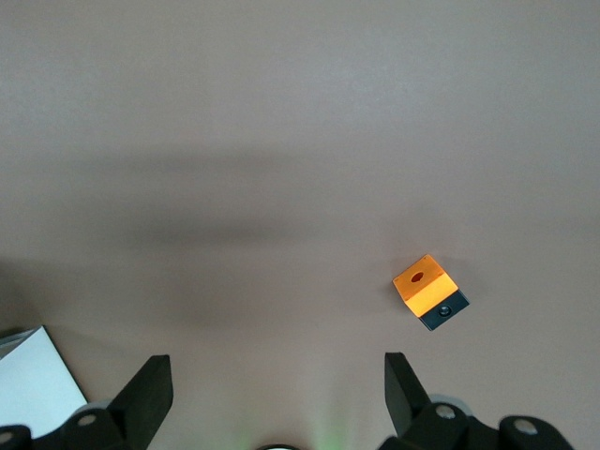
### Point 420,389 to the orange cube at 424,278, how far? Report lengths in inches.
17 in

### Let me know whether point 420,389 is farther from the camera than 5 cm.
yep

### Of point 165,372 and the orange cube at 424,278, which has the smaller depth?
point 165,372

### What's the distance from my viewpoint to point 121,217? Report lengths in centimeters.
55 cm

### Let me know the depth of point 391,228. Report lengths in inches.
22 in

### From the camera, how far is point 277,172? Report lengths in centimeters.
53 cm

